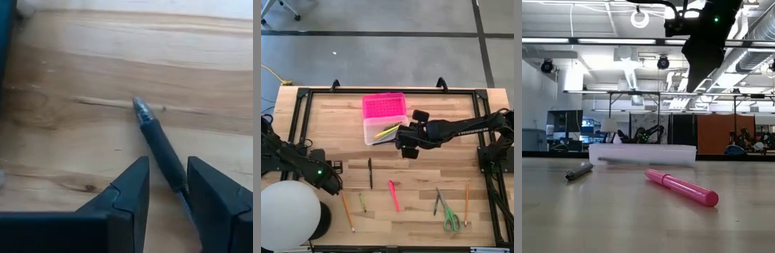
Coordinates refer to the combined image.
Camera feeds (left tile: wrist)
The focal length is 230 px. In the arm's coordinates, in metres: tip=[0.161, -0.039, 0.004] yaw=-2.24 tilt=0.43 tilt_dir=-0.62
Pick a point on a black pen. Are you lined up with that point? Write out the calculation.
Black pen: at (161, 143)
Going straight down, the gripper lands at: (170, 167)
Error right in the image ≈ -0.004 m
Error up in the image ≈ 0.012 m
Image right, in the arm's axes = (cos(yaw), sin(yaw)) = (cos(-2.24), sin(-2.24)) = (-0.620, -0.784)
Image up, in the arm's axes = (-sin(yaw), cos(yaw)) = (0.784, -0.620)
Move = error right × image right + error up × image up = -0.004 × (-0.620, -0.784) + 0.012 × (0.784, -0.620) = (0.012, -0.004) m
Target = tip + move = (0.161, -0.039) + (0.012, -0.004) = (0.173, -0.043) m
Length of the move = √(0.012² + (-0.004)²) = 0.013 m
Lined up (within 0.02 m)? 0.013 < 0.02, so yes
